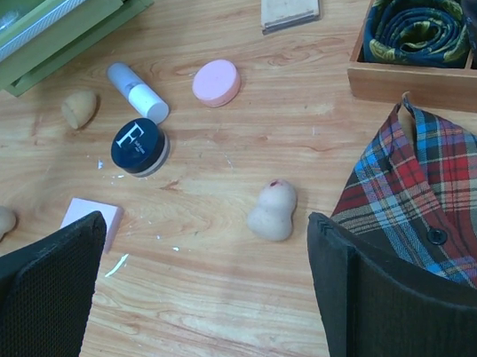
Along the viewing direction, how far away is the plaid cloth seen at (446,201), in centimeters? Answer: 28.4 centimeters or so.
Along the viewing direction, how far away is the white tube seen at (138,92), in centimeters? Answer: 45.2 centimeters or so.
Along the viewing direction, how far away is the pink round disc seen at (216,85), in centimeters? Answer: 42.2 centimeters or so.
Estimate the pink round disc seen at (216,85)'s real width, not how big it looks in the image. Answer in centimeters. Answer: roughly 5.4 centimeters
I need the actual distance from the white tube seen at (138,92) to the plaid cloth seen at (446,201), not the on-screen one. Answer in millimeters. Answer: They're about 336 millimeters apart.
